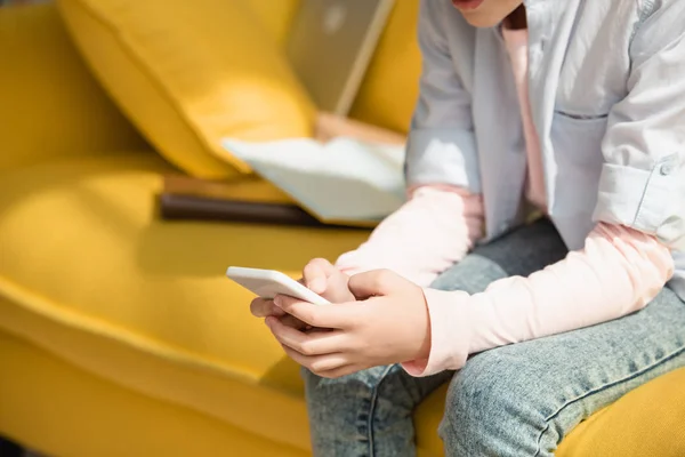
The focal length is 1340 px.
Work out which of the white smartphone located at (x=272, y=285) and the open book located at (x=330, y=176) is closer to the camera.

the white smartphone

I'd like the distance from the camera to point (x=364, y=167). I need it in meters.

1.632 m

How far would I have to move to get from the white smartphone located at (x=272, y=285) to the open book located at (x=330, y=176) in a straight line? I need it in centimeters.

52.7 cm

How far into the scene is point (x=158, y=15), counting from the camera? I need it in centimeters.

165.7 cm

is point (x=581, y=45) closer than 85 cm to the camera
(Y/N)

N

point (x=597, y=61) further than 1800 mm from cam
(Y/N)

N

